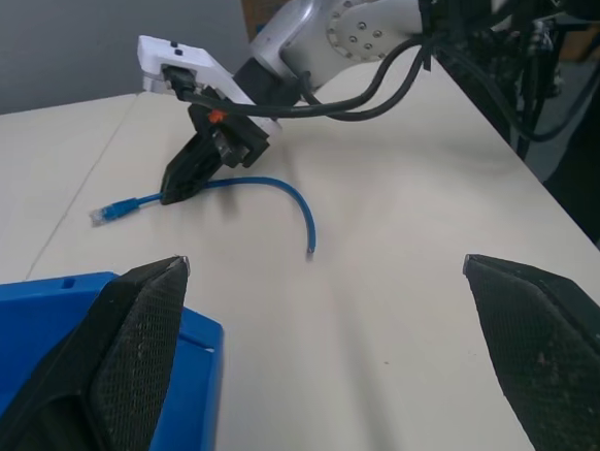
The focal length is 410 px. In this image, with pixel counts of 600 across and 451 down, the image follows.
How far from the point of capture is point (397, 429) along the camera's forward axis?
0.194 metres

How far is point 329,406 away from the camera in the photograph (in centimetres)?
20.9

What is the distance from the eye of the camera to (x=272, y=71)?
1.006 ft

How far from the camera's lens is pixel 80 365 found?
0.192 ft

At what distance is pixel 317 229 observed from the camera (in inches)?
12.11

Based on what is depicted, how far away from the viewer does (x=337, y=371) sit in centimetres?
22.3

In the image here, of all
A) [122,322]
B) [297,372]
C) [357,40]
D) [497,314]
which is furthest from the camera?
[357,40]

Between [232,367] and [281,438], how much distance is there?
0.050m

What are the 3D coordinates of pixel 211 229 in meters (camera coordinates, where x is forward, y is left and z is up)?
(0.323, 0.070, -0.003)

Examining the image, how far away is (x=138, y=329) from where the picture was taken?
0.071 m

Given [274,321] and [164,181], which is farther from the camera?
[164,181]

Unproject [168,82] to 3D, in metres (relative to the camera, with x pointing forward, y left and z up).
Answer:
(0.267, 0.086, 0.094)

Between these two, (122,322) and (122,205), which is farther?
(122,205)

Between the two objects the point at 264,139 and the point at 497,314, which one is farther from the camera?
the point at 264,139

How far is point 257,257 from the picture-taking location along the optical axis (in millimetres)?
295

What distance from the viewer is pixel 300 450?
19.4cm

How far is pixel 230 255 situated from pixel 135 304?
0.230 metres

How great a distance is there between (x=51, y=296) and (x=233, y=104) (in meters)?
0.156

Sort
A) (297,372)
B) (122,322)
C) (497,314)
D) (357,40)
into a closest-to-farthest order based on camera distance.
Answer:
(122,322) → (497,314) → (297,372) → (357,40)

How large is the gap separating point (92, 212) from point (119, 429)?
0.339 metres

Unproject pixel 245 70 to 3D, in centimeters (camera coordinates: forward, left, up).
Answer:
(30.9, 4.1, 11.8)

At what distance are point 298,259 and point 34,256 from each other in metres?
0.224

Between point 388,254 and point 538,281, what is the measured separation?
20.5cm
